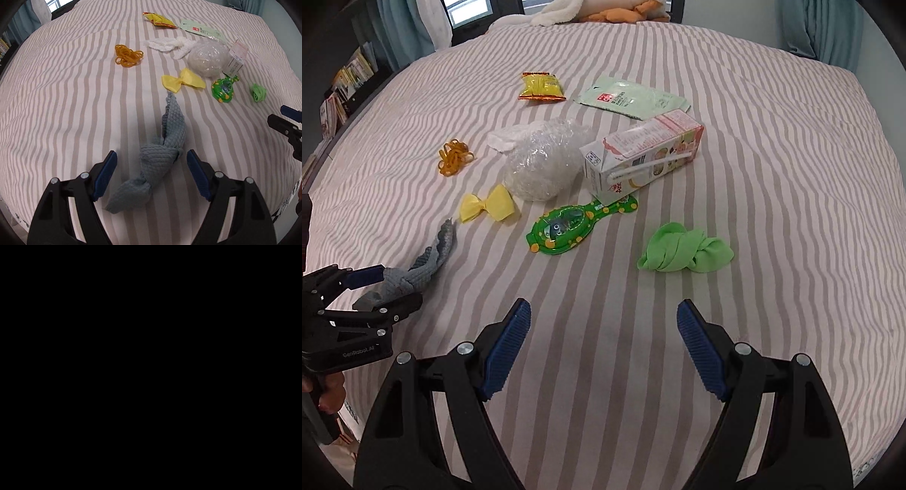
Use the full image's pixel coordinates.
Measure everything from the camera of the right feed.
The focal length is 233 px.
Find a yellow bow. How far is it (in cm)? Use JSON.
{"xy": [487, 205], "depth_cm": 21.1}
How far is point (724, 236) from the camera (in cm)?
19.0
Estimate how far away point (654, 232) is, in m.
0.198
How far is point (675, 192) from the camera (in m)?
0.212
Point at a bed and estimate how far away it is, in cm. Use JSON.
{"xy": [774, 188], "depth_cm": 20.4}
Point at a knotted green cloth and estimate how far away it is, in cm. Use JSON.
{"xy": [683, 249], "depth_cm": 16.8}
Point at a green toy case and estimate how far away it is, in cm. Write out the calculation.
Pixel: (574, 226)
Edge pixels: (528, 245), (633, 195)
Apparent size = sqrt((633 - 528)**2 + (245 - 195)**2) = 116 px
Actual size ~ 10.7 cm
Distance = focal length * actual size / apparent size = 233 * 10.7 / 116 = 21.5 cm
